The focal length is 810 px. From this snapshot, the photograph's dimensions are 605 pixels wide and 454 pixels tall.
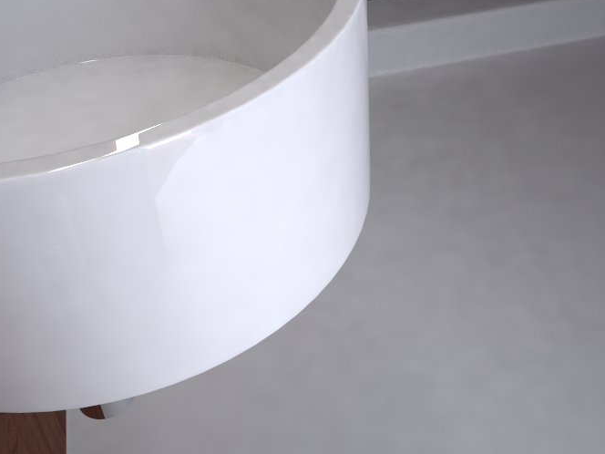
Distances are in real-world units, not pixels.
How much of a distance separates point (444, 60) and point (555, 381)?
1047 millimetres

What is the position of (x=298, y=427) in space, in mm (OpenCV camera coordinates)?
(-6, 318, 1286)

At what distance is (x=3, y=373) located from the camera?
447 millimetres

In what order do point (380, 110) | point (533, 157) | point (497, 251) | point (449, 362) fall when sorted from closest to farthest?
point (449, 362) < point (497, 251) < point (533, 157) < point (380, 110)

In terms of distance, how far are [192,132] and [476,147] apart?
59.4 inches

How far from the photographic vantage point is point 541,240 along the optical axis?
1.57 m

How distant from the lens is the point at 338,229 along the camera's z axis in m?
0.52

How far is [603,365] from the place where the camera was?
1335 millimetres

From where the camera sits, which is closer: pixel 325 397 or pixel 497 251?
pixel 325 397

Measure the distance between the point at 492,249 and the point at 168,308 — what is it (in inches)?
47.5

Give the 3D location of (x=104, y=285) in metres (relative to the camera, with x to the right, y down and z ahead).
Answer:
(-0.10, 0.03, 0.41)

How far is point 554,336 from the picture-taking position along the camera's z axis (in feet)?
4.56

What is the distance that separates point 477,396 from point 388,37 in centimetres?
104

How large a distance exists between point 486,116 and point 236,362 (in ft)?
2.96

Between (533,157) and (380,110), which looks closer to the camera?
(533,157)

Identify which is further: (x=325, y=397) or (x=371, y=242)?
(x=371, y=242)

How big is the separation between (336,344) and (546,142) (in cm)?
75

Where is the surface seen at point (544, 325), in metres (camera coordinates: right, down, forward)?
(0.42, 0.17, 1.41)

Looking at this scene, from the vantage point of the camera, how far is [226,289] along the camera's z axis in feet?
1.49

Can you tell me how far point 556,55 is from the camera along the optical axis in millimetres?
2103

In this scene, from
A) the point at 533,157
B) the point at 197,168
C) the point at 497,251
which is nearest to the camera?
the point at 197,168

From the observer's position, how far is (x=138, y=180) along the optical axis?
385mm

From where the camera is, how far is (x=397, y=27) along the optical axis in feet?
6.62
